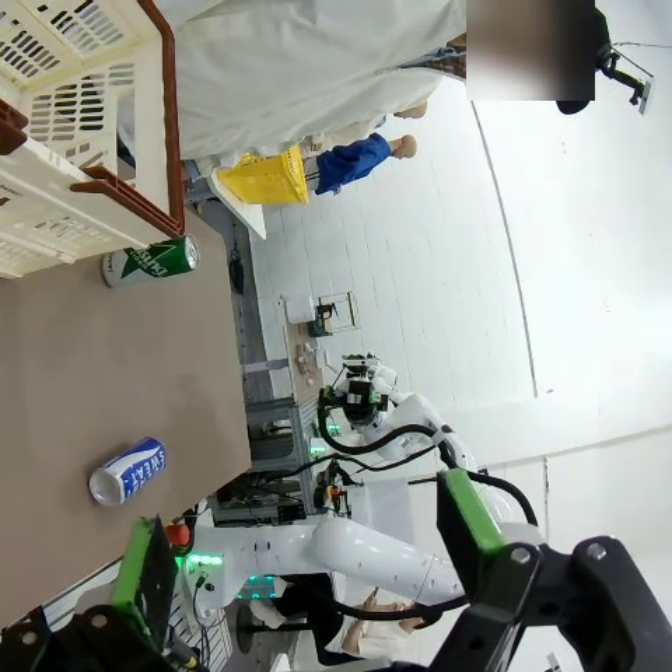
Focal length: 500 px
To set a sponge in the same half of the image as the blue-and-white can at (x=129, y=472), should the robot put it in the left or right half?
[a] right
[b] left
b
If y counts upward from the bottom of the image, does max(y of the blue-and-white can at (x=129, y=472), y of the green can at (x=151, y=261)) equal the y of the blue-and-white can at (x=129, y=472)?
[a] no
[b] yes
a
